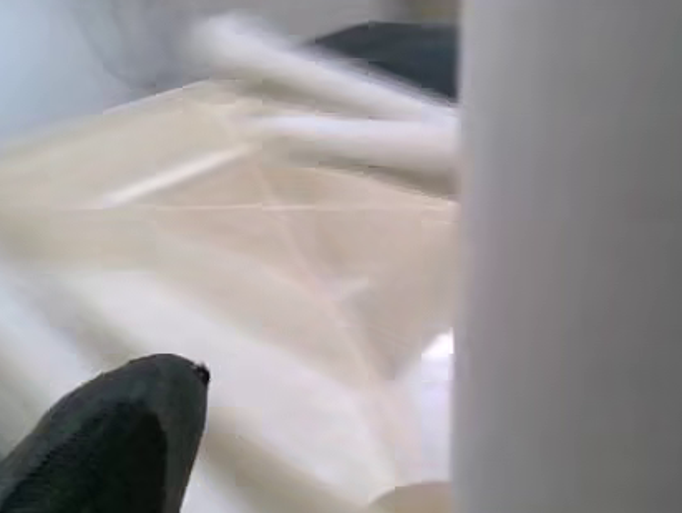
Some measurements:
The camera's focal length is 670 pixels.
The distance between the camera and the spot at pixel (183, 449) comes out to 86 millimeters.
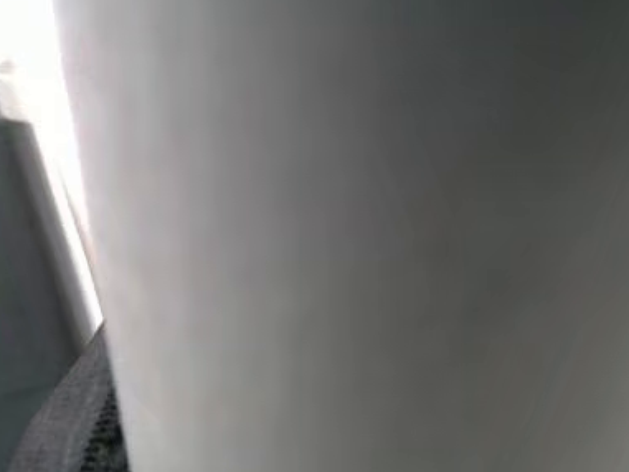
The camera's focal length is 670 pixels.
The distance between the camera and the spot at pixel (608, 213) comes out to 48 millimeters.
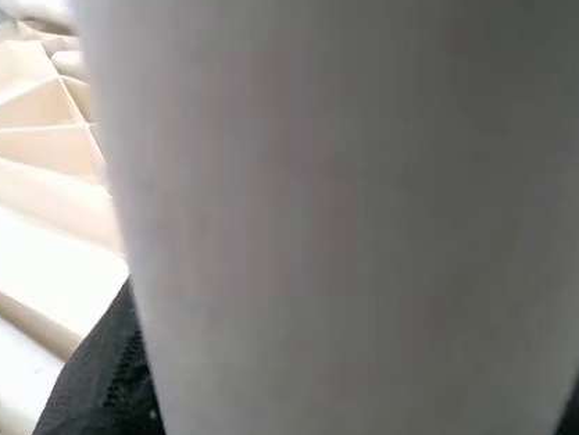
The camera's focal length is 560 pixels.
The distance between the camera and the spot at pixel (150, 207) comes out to 54 millimeters.
